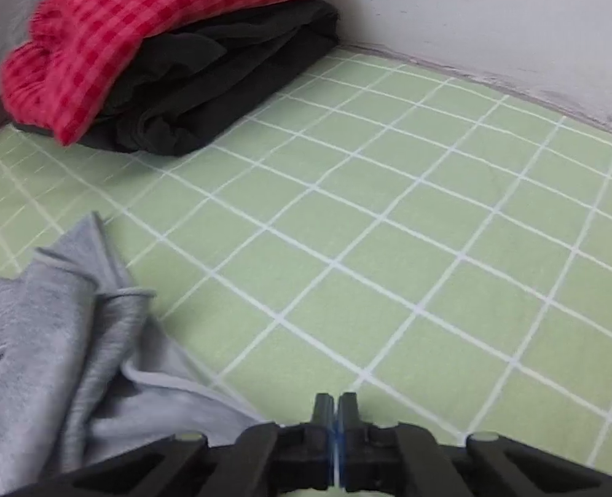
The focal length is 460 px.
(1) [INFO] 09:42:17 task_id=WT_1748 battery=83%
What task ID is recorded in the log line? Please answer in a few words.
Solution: WT_1748
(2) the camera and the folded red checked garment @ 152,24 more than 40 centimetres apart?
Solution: no
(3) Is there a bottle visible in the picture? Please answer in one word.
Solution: No
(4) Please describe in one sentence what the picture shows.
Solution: A black gripper is positioned above a green surface with a white grid pattern, on which lie a grey fabric item and a pile of red checked and dark cloth near a pale wall.
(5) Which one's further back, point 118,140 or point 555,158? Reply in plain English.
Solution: The farther one is point 118,140.
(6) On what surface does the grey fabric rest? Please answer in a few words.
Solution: On the green checked surface.
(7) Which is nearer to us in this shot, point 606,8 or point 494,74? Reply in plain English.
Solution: Point 606,8 is closest.
